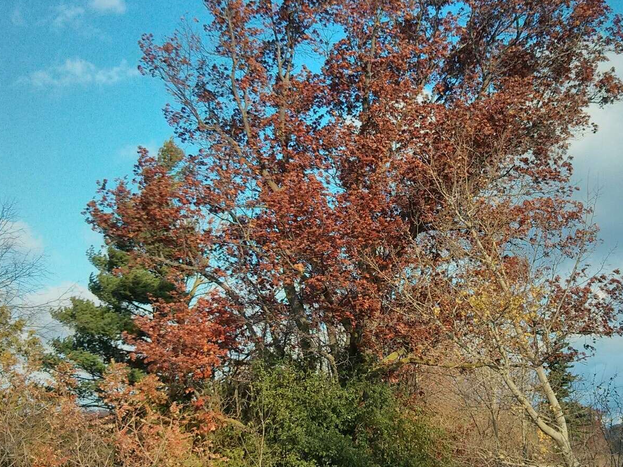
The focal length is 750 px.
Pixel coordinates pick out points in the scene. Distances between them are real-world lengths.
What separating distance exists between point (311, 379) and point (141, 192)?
5.82 meters

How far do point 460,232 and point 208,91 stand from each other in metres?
8.76

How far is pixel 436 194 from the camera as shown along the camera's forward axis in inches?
641

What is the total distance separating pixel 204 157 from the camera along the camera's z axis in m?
17.9

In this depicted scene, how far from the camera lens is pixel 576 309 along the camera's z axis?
1377 cm

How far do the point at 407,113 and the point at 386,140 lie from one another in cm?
81

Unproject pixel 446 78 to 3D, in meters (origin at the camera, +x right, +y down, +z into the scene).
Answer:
(3.53, -4.02, 19.50)

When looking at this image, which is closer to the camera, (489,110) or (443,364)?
(443,364)

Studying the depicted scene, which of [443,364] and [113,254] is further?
[113,254]

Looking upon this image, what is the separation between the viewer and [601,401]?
14737 mm

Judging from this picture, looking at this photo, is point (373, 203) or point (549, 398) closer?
point (549, 398)

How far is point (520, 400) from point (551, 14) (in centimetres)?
1091

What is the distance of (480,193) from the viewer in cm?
1485

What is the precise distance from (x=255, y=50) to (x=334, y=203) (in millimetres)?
6160

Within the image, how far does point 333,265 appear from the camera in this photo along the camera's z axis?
1547 centimetres

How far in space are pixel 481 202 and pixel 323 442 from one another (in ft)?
18.6

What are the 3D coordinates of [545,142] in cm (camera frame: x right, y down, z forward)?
(581, -226, 1851)

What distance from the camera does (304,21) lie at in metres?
20.0

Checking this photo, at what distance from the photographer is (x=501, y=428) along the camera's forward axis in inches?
610

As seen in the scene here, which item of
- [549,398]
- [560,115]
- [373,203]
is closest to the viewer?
[549,398]

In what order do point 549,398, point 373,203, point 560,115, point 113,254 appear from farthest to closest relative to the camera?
1. point 113,254
2. point 560,115
3. point 373,203
4. point 549,398

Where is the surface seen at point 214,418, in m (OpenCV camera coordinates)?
(-1.95, 3.74, 15.32)

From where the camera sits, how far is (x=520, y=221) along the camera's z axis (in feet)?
48.6
